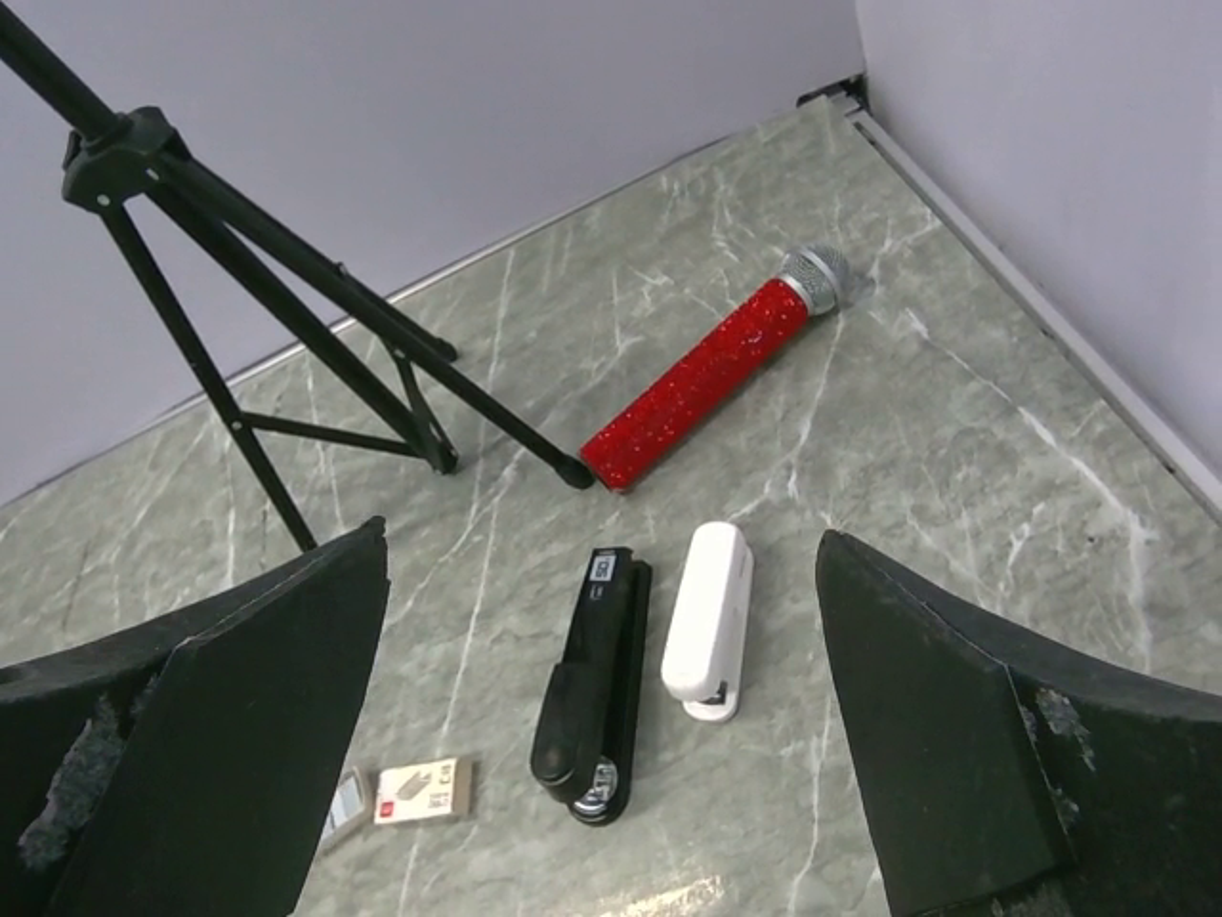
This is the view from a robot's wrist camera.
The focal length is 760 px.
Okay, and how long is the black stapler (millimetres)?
At full length, the black stapler measures close to 148 mm.
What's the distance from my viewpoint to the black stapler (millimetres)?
The estimated depth of the black stapler from the camera is 387 mm.
